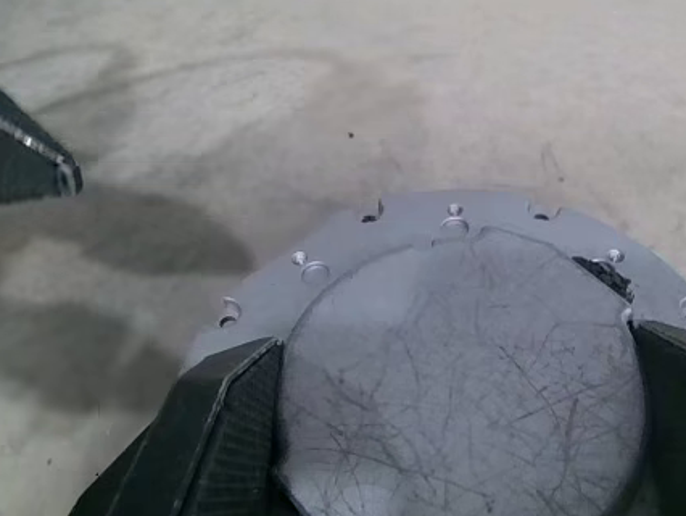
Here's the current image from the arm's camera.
[request] Compute the depth of the spot at (361, 220) in camera coordinates. Tell me briefly.
[reply] I'd say 12.2 centimetres.
[request] Measure the straight-line distance from the spot at (577, 437) to the spot at (361, 220). Tell me briefly.
[reply] ~5.7 centimetres
[request] Could you estimate how far the spot at (577, 437) is from the camera? Tell me briefly.
[reply] Roughly 8.4 centimetres from the viewpoint.
[request] depth from camera for the spot at (435, 479)
Tell me briefly.
[reply] Somewhere near 8.3 centimetres.
[request] camera to the spot at (99, 237) distance pls
Tell me briefly.
[reply] The depth is 18.1 centimetres.
[request] Measure the straight-line distance from the spot at (99, 237) to the spot at (685, 149). Tell me briefly.
[reply] Best guess: 16.3 centimetres.
[request] Which is at less depth: the spot at (685, 149) or the spot at (134, 163)? Tell me briefly.
[reply] The spot at (685, 149) sits closer.
